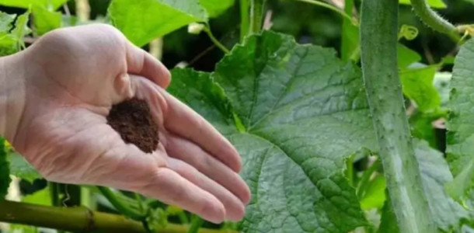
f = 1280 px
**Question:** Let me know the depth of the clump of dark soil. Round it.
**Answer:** 83 cm

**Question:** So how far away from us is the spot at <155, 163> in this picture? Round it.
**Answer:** 81 cm

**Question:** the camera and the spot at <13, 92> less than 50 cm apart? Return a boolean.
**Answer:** false

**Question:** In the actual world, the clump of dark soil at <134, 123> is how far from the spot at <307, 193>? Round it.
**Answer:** 13 cm

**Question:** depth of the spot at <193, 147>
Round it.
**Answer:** 86 cm

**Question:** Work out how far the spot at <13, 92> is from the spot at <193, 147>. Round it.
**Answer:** 14 cm

